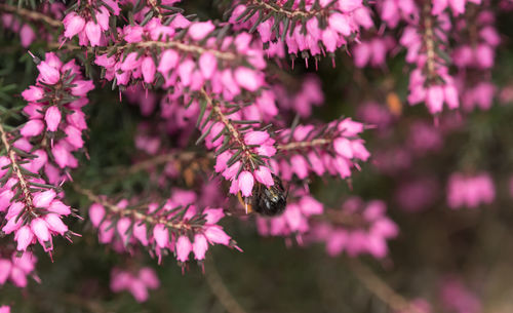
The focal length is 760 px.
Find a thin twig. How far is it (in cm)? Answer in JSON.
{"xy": [131, 211], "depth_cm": 26.3}
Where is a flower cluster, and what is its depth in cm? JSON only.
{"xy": [184, 57], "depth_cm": 21.3}
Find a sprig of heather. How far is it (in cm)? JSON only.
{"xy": [159, 226], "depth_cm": 25.0}
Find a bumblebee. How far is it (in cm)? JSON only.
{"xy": [267, 198], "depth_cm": 24.3}
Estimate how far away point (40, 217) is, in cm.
22.9
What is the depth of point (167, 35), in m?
0.217
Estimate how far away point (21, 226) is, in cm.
22.7
